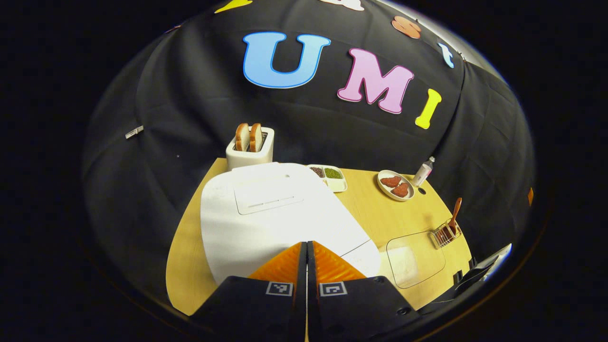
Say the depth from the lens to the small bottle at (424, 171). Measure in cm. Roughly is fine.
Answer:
59 centimetres
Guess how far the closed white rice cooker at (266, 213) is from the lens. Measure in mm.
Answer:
205 millimetres
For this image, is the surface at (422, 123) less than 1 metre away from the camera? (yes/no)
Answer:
yes
